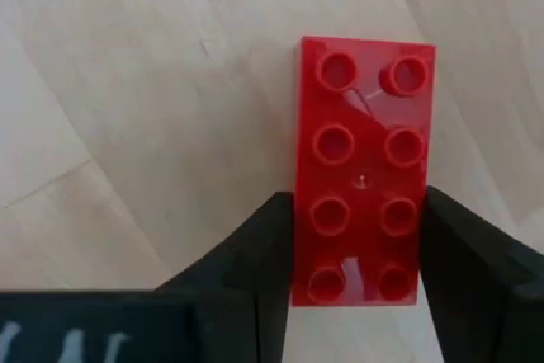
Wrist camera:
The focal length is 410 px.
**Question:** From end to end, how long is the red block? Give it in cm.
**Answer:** 5.8 cm

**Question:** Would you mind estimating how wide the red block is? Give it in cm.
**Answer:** 2.9 cm

